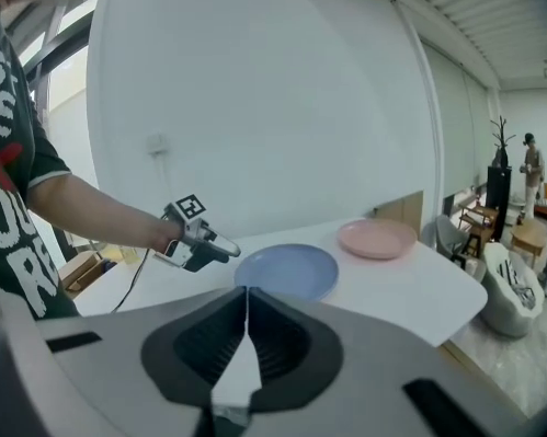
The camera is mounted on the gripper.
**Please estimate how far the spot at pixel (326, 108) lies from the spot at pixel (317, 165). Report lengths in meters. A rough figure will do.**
0.29

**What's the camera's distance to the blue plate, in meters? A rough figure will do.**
0.44

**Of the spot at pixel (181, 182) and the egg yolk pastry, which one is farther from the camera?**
can't see any egg yolk pastry

